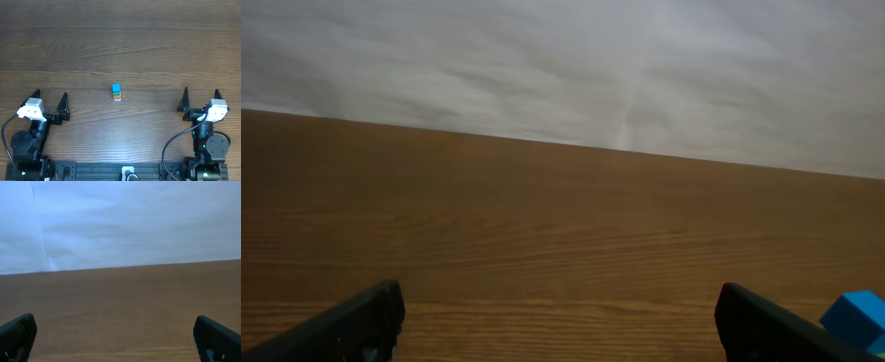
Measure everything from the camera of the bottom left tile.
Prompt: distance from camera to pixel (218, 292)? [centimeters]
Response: Looks like 48.4 cm.

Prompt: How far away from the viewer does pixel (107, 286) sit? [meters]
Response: Approximately 0.534 m.

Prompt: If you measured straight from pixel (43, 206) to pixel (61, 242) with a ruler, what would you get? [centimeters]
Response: Roughly 12.9 cm.

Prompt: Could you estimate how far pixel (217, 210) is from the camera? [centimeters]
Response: Maybe 58.9 cm.

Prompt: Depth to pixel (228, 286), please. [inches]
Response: 20.2 in, roughly.

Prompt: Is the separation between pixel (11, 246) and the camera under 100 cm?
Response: yes

